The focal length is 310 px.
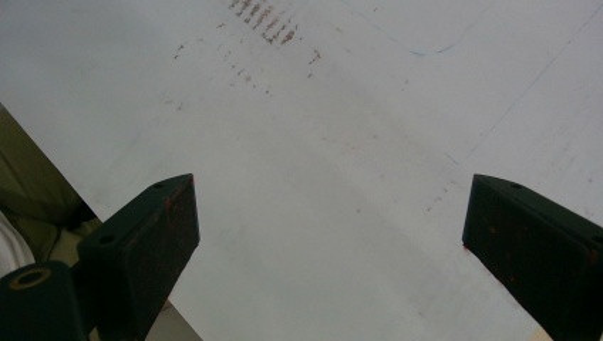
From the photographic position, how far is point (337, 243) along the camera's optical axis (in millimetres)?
243

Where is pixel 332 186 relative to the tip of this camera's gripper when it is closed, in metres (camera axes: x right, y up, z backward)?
(0.016, -0.007, -0.138)

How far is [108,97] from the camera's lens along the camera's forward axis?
275mm

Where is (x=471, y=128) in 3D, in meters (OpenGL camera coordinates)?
(0.140, 0.034, -0.252)

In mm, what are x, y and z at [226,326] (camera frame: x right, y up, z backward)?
(-57, -120, -237)

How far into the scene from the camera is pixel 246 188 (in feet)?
0.829

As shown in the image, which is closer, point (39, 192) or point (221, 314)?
point (221, 314)

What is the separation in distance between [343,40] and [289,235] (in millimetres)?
173

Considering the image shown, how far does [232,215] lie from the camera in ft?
0.820

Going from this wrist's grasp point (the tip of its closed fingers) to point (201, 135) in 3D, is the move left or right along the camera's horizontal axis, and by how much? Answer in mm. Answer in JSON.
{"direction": "left", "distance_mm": 93}

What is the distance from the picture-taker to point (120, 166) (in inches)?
10.40

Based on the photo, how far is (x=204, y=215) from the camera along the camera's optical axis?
25.1cm

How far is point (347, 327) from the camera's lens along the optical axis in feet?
0.761

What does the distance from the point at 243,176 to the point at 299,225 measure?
0.060 meters

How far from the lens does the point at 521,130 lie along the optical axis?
0.249 m

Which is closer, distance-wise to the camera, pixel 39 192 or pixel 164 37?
pixel 164 37

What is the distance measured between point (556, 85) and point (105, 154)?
38.5 centimetres

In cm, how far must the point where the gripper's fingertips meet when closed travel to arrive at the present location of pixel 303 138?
14.9

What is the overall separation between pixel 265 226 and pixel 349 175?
0.259ft

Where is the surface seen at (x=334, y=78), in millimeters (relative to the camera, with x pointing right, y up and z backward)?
(29, 78, -265)

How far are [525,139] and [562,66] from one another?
0.239ft

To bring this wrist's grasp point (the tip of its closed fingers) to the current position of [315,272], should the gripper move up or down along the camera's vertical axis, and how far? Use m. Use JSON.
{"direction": "down", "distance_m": 0.073}

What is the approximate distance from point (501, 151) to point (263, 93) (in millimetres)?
200

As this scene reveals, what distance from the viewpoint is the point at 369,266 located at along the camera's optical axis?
0.239 m
